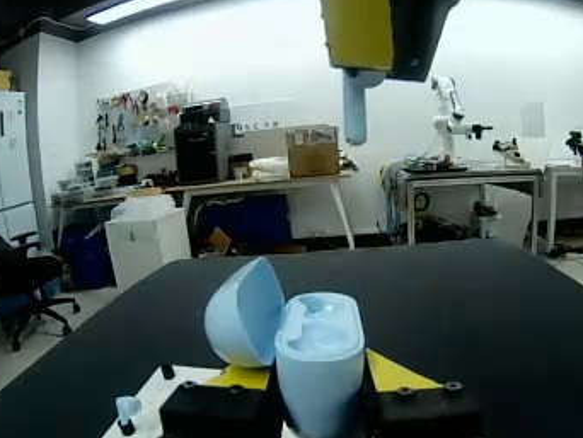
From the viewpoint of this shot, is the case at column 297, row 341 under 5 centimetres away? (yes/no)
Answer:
No.
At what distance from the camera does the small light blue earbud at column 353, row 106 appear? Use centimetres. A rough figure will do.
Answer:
Estimated at 11 centimetres.
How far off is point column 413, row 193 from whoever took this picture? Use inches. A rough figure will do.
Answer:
I'd say 86 inches.
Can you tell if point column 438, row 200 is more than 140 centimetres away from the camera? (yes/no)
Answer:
Yes.
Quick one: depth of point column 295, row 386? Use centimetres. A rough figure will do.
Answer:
Roughly 9 centimetres.
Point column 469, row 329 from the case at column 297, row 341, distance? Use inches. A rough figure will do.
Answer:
That's roughly 12 inches.
